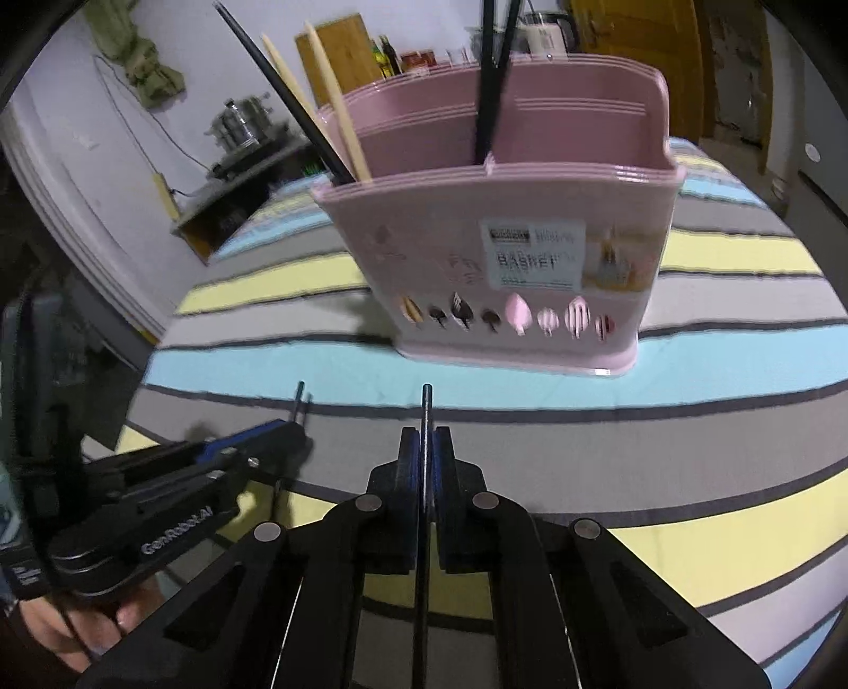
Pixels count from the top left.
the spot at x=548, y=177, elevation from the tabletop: 0.105 m
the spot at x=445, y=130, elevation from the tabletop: 0.110 m
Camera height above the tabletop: 0.153 m
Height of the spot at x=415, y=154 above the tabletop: 0.101 m
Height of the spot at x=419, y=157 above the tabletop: 0.099 m
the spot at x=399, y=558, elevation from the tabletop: 0.080 m
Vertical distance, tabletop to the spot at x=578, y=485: 0.000 m
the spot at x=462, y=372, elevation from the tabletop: 0.000 m
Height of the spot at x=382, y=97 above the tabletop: 0.126 m
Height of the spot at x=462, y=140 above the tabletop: 0.104 m
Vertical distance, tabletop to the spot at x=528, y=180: 0.104 m
